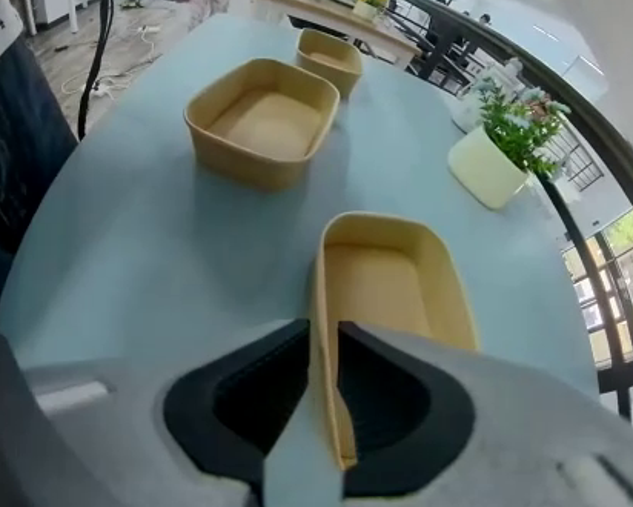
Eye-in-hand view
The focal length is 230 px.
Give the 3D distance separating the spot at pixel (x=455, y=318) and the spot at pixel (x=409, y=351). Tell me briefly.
~10.4 cm
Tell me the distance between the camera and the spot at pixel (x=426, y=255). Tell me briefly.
17.2 cm or so.
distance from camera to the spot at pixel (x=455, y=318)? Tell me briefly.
15.7 cm.
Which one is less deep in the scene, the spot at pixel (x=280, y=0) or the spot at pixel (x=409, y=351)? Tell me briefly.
Should be the spot at pixel (x=409, y=351).
